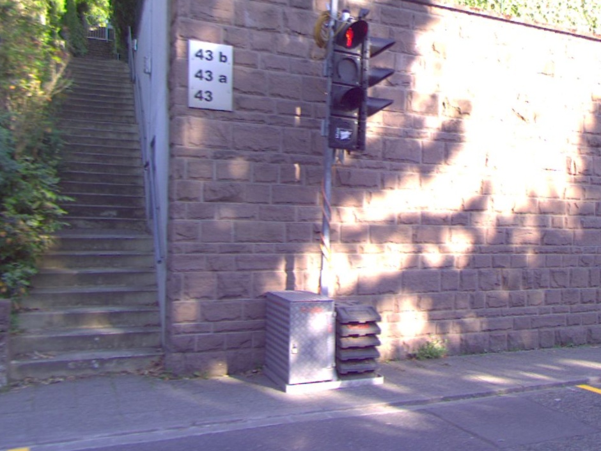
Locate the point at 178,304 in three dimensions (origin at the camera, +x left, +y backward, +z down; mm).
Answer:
(1104, -6082, 707)

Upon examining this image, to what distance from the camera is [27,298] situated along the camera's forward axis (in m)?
6.90

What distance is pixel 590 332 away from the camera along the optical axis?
7736 mm

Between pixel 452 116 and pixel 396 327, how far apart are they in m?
2.38

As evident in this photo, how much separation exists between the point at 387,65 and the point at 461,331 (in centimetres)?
301

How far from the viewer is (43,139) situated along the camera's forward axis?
7.21 metres

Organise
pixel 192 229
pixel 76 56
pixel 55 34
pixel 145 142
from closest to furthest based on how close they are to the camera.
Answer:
pixel 192 229
pixel 55 34
pixel 145 142
pixel 76 56

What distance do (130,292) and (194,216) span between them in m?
1.50

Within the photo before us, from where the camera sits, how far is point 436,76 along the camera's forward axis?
23.0 ft

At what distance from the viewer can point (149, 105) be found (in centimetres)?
822

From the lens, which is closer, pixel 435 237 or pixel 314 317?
pixel 314 317

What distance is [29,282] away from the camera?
715 cm

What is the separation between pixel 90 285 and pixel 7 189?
128 centimetres

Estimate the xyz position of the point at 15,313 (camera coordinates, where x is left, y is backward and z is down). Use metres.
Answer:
(2.65, -6.44, 0.80)

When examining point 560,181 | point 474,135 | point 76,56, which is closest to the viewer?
point 474,135

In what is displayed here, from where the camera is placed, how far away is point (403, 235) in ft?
22.2

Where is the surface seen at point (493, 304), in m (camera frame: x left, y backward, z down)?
(-2.32, -7.28, 0.92)

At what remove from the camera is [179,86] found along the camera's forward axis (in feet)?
19.9

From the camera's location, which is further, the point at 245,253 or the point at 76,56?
the point at 76,56

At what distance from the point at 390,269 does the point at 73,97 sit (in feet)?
31.8

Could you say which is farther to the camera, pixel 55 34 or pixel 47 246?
pixel 47 246

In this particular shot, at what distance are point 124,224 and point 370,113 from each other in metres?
4.29

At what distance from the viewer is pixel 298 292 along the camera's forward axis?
615cm
